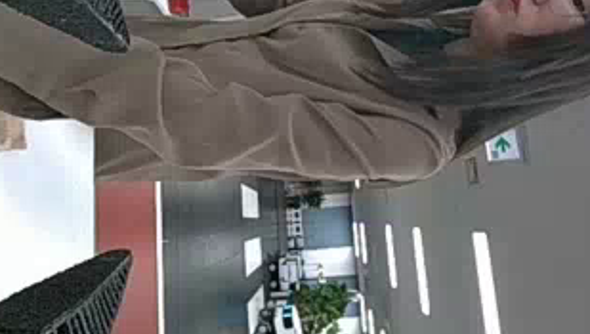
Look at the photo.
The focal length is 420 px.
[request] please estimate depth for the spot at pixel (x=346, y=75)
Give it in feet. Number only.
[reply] 1.8
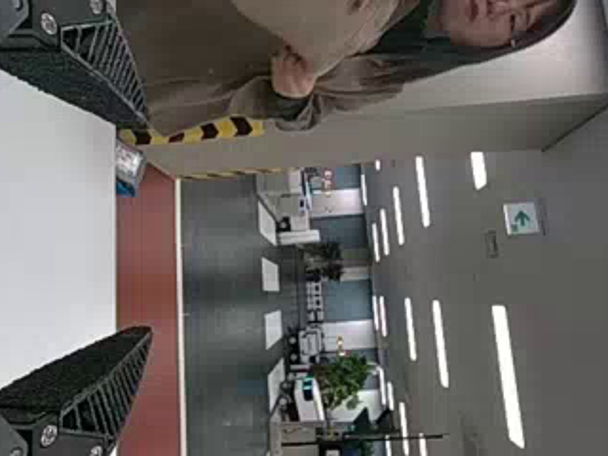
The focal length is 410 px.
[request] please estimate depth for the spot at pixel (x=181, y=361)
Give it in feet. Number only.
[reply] 9.8
